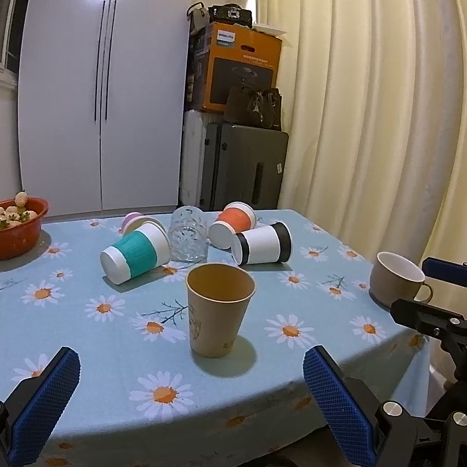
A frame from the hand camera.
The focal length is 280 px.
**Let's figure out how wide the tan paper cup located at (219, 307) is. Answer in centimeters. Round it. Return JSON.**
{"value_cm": 6}

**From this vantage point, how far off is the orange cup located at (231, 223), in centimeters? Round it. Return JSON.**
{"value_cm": 51}

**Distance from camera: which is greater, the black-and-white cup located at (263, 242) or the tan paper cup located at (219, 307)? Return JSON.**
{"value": "black-and-white cup"}

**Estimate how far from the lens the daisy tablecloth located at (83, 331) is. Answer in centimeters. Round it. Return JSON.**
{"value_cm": 32}

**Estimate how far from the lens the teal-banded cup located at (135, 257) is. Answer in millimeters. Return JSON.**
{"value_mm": 390}

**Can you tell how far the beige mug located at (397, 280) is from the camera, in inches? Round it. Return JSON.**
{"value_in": 14}

